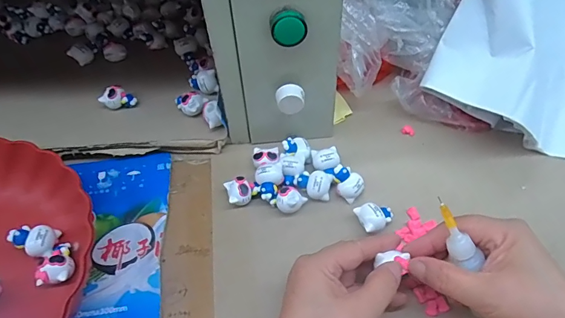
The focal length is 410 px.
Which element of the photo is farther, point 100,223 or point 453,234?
point 100,223

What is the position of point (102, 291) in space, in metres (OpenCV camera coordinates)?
(-0.145, 0.107, 0.333)

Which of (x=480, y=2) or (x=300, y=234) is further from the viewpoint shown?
(x=480, y=2)

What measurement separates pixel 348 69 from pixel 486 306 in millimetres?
273

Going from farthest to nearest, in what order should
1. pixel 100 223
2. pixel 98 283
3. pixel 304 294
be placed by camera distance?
pixel 100 223
pixel 98 283
pixel 304 294

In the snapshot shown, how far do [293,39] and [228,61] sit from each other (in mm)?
64

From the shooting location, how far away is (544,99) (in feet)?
1.344

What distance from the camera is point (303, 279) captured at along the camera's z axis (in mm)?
270

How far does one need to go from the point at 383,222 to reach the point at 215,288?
0.496ft

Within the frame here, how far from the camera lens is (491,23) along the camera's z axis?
39.6 cm

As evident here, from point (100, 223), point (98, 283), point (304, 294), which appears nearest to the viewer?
point (304, 294)

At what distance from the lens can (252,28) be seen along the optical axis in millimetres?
330

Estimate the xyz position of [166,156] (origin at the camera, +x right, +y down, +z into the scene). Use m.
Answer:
(-0.119, -0.002, 0.423)

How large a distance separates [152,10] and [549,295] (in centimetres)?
52.2

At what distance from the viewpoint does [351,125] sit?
446 mm

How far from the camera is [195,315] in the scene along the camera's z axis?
0.322m

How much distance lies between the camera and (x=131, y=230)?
36.9cm

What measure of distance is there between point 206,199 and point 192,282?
0.266 ft

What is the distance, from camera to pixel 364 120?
0.449 meters

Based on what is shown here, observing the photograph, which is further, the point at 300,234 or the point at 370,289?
the point at 300,234

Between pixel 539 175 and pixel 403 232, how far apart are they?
147 millimetres

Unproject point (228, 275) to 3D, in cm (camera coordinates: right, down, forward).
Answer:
(-4.4, 9.7, 34.1)

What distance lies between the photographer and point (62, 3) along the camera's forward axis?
0.564m
